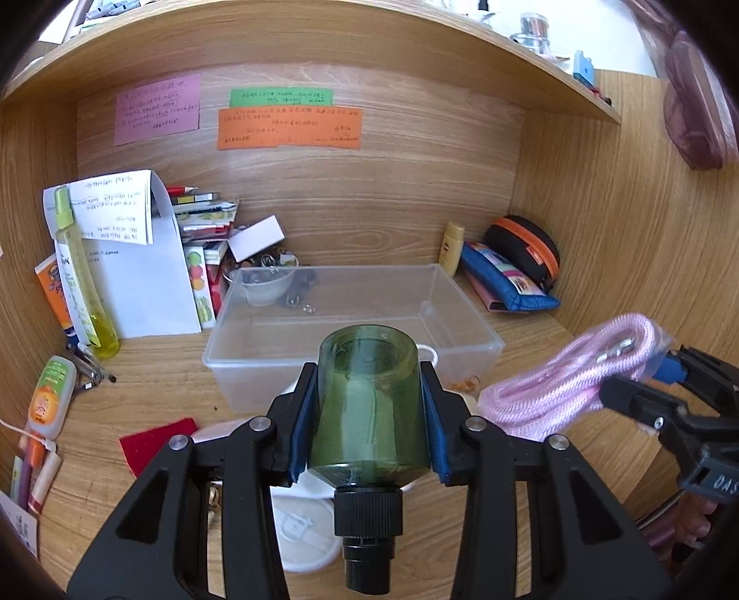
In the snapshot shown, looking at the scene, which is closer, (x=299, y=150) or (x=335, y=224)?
(x=299, y=150)

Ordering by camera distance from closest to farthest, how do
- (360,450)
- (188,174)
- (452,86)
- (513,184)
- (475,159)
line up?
(360,450) → (188,174) → (452,86) → (475,159) → (513,184)

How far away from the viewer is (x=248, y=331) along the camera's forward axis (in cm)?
32.3

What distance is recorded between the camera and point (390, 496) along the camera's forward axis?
0.230ft

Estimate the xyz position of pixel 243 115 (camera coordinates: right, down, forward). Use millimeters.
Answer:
(-174, -253, 304)

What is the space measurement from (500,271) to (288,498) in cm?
41.0

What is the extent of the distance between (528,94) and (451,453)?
48.0 centimetres

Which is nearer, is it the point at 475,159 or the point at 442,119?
the point at 442,119

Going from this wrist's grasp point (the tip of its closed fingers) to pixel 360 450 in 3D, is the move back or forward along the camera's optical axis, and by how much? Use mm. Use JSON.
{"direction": "back", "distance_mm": 55}

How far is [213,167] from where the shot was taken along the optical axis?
0.330 meters

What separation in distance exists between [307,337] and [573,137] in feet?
1.700

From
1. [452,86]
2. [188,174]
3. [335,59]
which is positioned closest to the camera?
[335,59]

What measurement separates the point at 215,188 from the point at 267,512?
1.366 feet

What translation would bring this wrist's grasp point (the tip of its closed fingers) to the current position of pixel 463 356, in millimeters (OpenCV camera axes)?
(83, 16, 103)

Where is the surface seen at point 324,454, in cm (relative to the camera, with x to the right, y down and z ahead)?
(-1.4, 4.8, 7.7)

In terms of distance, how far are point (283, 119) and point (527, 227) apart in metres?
0.416

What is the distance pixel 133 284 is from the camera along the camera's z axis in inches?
10.10

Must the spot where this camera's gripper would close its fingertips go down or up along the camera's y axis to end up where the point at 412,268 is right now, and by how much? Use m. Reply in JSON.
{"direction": "up", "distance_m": 0.073}

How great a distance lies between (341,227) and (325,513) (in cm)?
39.3

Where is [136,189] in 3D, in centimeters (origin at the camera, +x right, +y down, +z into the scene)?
(-20.6, -9.6, 17.4)

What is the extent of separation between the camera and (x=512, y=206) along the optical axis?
0.499 m

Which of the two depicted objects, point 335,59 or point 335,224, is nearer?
point 335,59

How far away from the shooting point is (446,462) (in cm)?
6.7

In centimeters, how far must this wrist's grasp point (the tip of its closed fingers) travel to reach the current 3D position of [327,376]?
4.0

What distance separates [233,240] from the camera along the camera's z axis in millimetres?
331

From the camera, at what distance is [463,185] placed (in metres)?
0.464

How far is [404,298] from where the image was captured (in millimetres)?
384
